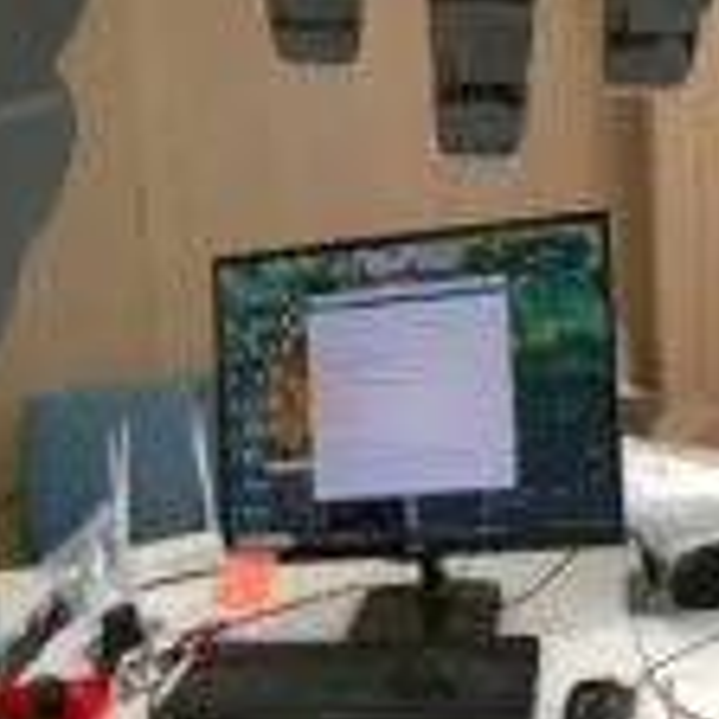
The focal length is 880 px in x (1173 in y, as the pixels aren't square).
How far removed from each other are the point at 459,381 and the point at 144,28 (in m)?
2.121

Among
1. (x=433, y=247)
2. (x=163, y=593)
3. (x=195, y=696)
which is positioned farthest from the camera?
(x=163, y=593)

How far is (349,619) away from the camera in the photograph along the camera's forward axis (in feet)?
3.993

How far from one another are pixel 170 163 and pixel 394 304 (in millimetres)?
1914

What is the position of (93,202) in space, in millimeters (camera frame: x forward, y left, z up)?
(2964, 864, 386)

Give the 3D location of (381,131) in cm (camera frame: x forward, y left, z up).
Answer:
(284.6, -7.7, 55.0)

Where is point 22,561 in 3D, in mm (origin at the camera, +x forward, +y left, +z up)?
(2727, 1011, -462)

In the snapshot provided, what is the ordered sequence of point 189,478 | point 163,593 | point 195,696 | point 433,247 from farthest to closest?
point 189,478 → point 163,593 → point 433,247 → point 195,696

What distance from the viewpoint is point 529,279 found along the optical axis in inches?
44.60

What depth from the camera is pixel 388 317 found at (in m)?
1.183

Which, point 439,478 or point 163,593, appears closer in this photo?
point 439,478

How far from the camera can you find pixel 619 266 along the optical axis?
276.1 cm

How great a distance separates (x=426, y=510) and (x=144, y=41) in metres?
2.143

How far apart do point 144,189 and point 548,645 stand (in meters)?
2.195

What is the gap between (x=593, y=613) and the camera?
3.752 ft

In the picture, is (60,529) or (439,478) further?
(60,529)

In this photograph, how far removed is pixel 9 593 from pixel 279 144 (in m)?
1.599

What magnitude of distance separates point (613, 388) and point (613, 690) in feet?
1.040

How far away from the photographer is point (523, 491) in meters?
1.122

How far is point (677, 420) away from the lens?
2.369 m

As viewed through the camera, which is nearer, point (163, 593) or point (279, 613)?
point (279, 613)

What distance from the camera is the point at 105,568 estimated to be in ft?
4.358

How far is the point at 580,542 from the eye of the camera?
1.098m
